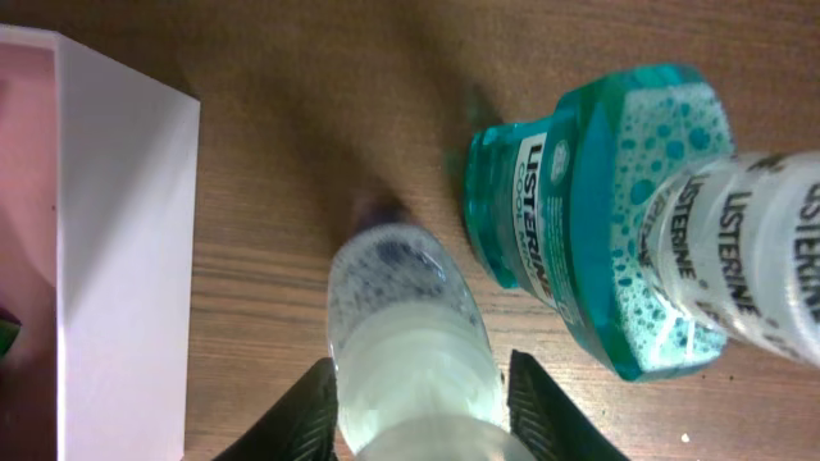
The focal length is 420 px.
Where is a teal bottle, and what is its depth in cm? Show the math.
Location: (568, 170)
Opposite edges: (591, 353), (602, 77)
Size in the image = √((602 − 591)² + (353 − 77)²) = 276 px
Physical size ≈ 6.9 cm
Distance = focal length × physical size / size in the image = 420 × 6.9 / 276 = 10.5 cm
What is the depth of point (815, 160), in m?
0.057
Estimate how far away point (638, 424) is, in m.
0.244
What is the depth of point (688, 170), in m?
0.076
